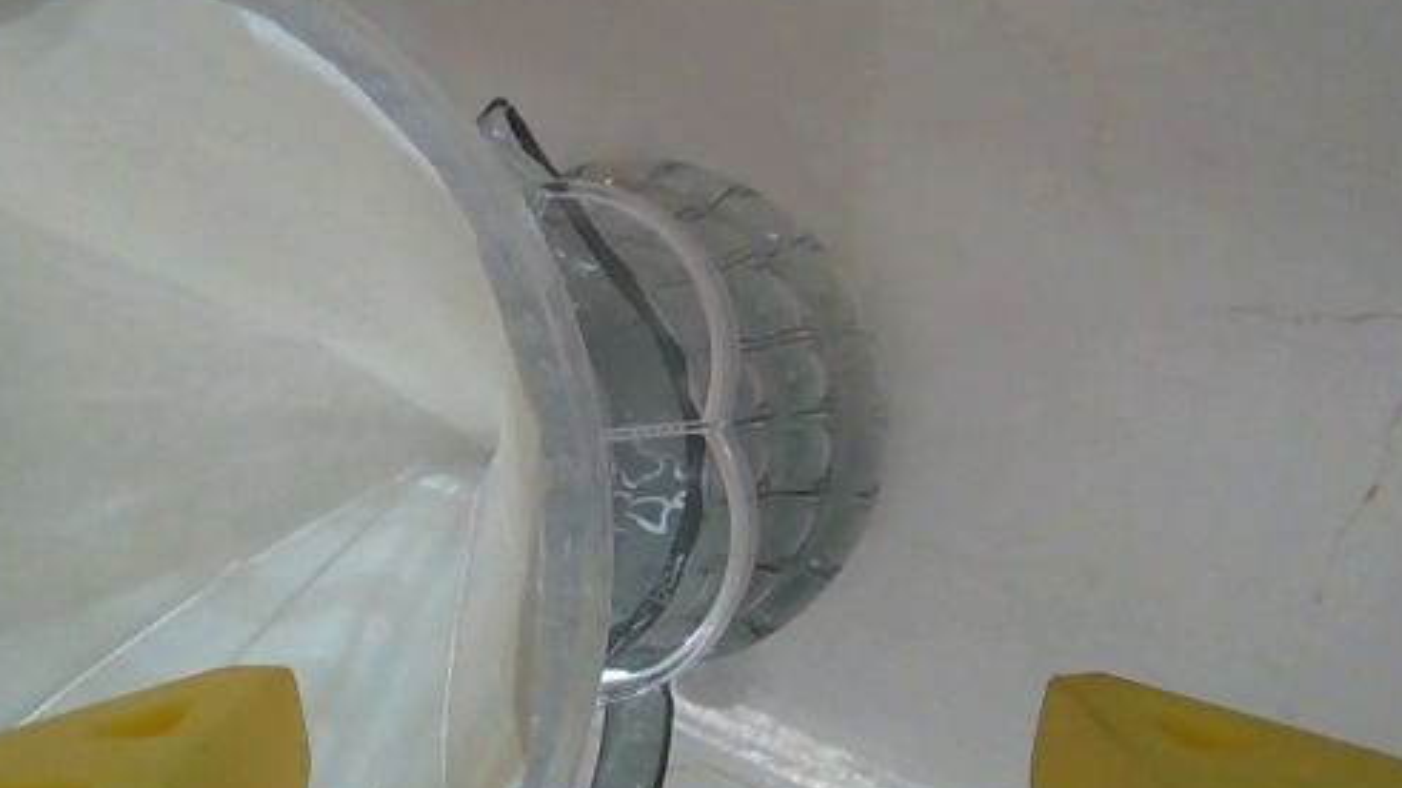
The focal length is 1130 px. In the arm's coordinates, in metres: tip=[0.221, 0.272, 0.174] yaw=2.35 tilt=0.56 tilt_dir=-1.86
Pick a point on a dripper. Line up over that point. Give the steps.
Dripper: pixel (555, 472)
Going straight down, the gripper lands at: (875, 498)
Gap right in the image ≈ -0.006 m
Gap up in the image ≈ 0.022 m
Image right, in the arm's axes = (cos(yaw), sin(yaw)) = (cos(2.35), sin(2.35)) = (-0.703, 0.711)
Image up, in the arm's axes = (-sin(yaw), cos(yaw)) = (-0.711, -0.703)
Move = gap right × image right + gap up × image up = -0.006 × (-0.703, 0.711) + 0.022 × (-0.711, -0.703) = (-0.011, -0.020) m
Target = tip + move = (0.221, 0.272) + (-0.011, -0.020) = (0.210, 0.252) m
Distance to move = √((-0.011)² + (-0.020)²) = 0.023 m
Lined up before the move (within 0.02 m)? 0.023 ≥ 0.02, so no
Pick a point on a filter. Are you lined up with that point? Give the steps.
Filter: pixel (89, 386)
Going straight down, the gripper lands at: (875, 498)
Gap right in the image ≈ -0.077 m
Gap up in the image ≈ 0.026 m
Image right, in the arm's axes = (cos(yaw), sin(yaw)) = (cos(2.35), sin(2.35)) = (-0.703, 0.711)
Image up, in the arm's axes = (-sin(yaw), cos(yaw)) = (-0.711, -0.703)
Move = gap right × image right + gap up × image up = -0.077 × (-0.703, 0.711) + 0.026 × (-0.711, -0.703) = (0.036, -0.073) m
Target = tip + move = (0.221, 0.272) + (0.036, -0.073) = (0.257, 0.199) m
Distance to move = √(0.036² + (-0.073)²) = 0.081 m
Lined up (within 0.02 m)? 0.081 ≥ 0.02, so no
